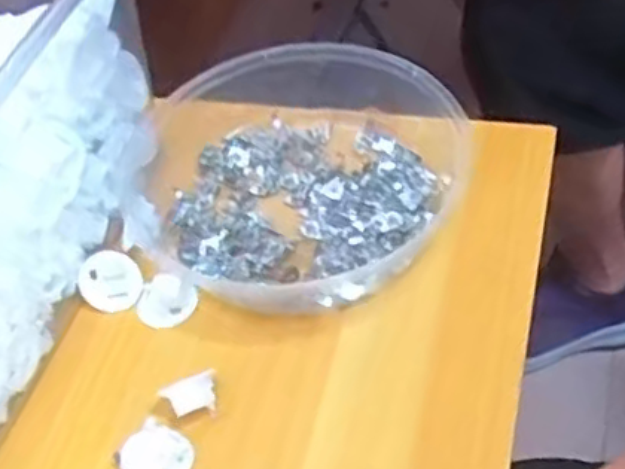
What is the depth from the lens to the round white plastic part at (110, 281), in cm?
46.5
